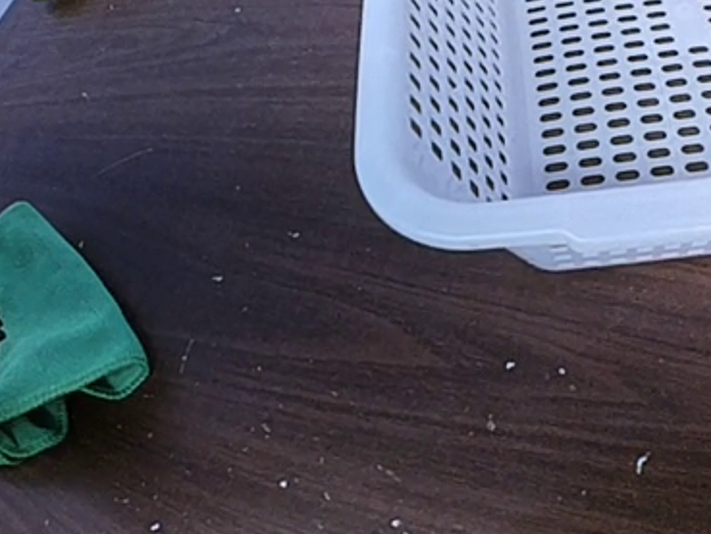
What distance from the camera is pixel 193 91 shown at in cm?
41.9

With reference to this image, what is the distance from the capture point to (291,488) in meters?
0.272

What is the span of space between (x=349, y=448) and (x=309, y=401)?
3.0cm

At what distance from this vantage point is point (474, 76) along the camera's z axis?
0.894ft

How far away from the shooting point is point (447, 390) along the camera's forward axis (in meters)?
0.266

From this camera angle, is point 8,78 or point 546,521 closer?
point 546,521

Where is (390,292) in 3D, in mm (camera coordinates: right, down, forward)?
(16, 11, 296)

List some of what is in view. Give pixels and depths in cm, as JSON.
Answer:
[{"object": "basket", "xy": [686, 45], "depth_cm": 28.3}]

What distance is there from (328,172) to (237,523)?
18.1 centimetres

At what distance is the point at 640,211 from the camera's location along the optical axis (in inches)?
6.16

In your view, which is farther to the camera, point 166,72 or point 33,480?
point 166,72

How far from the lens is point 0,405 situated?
0.952 ft

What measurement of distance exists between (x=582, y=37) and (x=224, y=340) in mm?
239

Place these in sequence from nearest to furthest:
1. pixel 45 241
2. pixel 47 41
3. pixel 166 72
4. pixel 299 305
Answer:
pixel 299 305 < pixel 45 241 < pixel 166 72 < pixel 47 41

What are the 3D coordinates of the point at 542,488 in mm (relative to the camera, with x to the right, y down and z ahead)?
(72, 84, 233)

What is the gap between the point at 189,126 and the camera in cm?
40.4

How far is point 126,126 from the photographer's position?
43.4 centimetres

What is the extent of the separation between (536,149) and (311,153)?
12.5 cm
